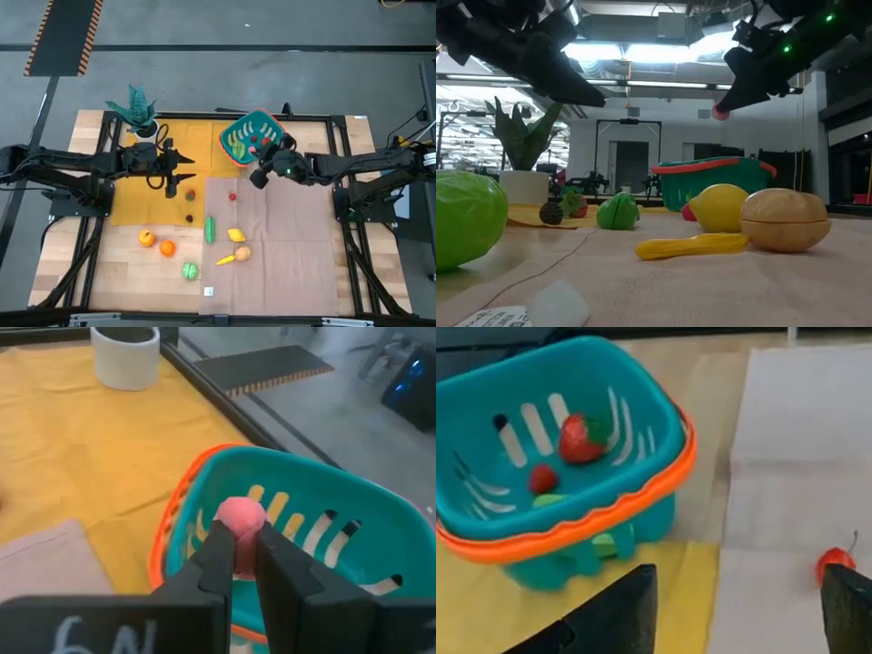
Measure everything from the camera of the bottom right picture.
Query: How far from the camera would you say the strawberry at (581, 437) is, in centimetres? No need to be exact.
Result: approximately 40 cm
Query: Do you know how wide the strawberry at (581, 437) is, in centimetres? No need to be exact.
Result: approximately 4 cm
